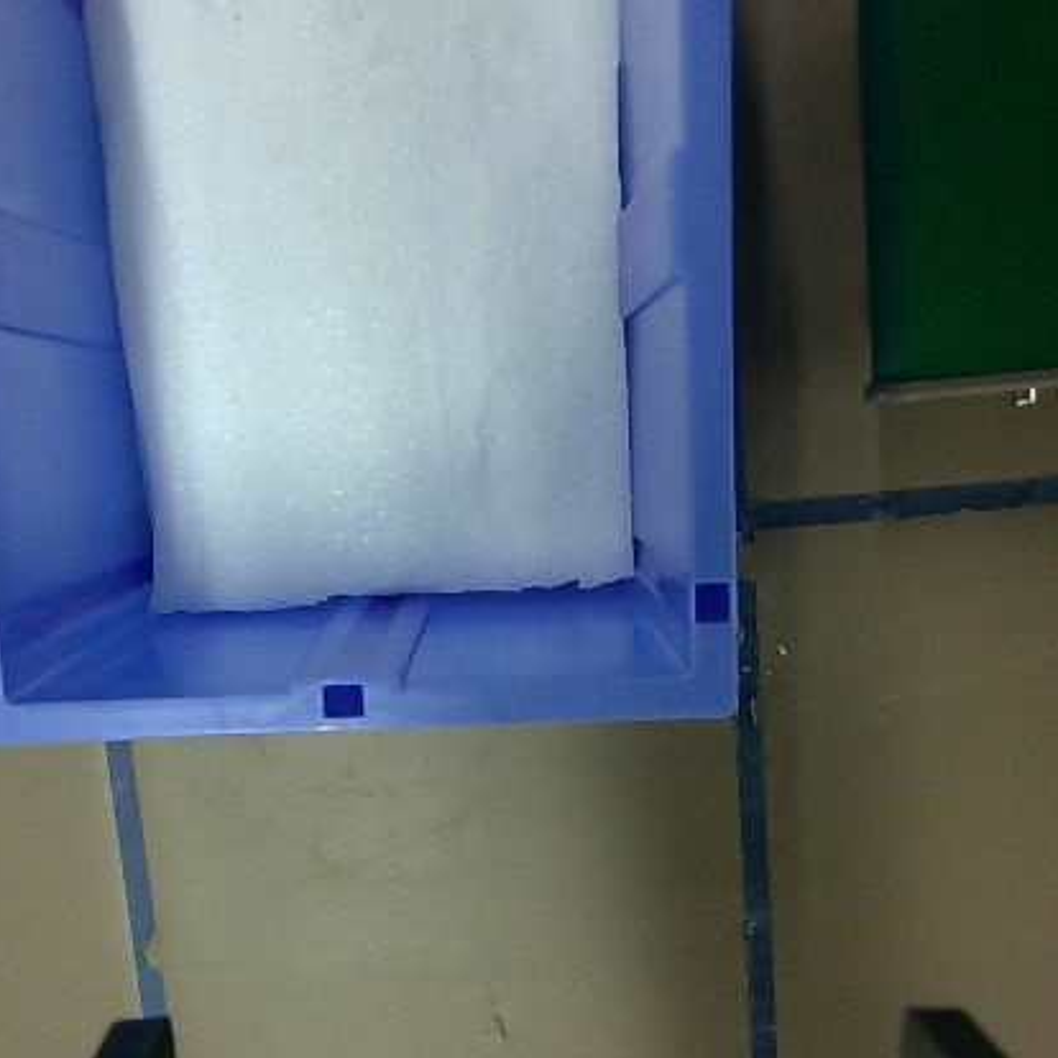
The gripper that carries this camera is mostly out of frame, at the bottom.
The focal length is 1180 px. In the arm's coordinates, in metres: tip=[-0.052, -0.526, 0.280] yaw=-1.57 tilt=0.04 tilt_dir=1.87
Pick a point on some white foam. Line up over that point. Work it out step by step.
White foam: at (364, 190)
Where the gripper would land: (505, 674)
Gap right in the picture ≈ -0.044 m
Gap up in the picture ≈ 0.168 m
Picture right, in the arm's axes = (cos(yaw), sin(yaw)) = (cos(-1.57), sin(-1.57)) = (0.001, -1.000)
Picture up, in the arm's axes = (-sin(yaw), cos(yaw)) = (1.000, 0.001)
Move = gap right * picture right + gap up * picture up = -0.044 * (0.001, -1.000) + 0.168 * (1.000, 0.001) = (0.168, 0.044) m
New position = tip + move = (-0.052, -0.526) + (0.168, 0.044) = (0.116, -0.482) m
Length of the move = sqrt(0.168^2 + 0.044^2) = 0.174 m
Lined up before the move (within 0.02 m)? 0.174 >= 0.02, so no
